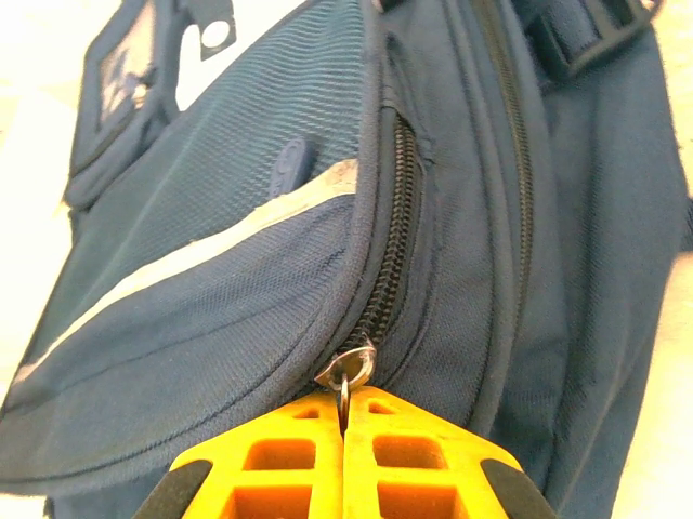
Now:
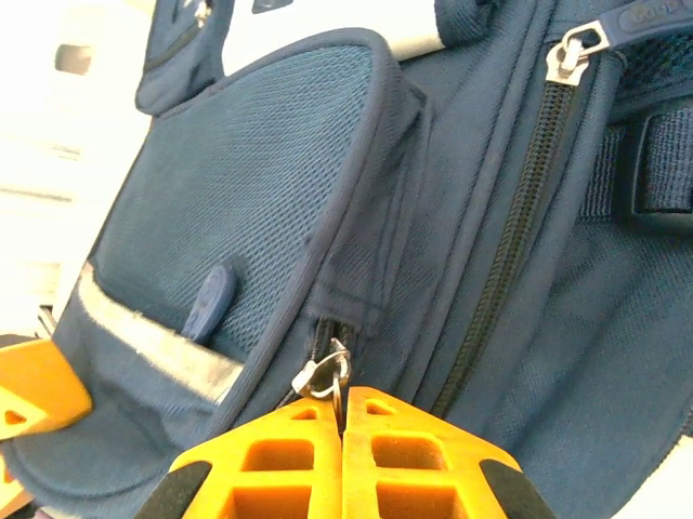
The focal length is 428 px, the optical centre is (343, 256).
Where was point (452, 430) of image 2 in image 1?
on the gripper
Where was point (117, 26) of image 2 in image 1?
[32, 113]
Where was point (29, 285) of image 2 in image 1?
out of view
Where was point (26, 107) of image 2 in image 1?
out of view
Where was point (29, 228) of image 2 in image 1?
out of view
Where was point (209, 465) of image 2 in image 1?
on the gripper
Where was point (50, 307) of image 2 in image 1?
out of view
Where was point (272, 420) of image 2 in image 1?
on the gripper
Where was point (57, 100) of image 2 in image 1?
out of view
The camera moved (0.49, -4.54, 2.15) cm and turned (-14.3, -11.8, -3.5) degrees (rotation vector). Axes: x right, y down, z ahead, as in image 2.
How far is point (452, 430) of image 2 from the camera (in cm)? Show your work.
Match in image 1: it moves with the camera, so can't triangulate
Depth by eye ≈ 7.2 cm
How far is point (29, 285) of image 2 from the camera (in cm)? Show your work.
Match in image 1: out of view, so can't triangulate
Depth by eye ≈ 64.7 cm
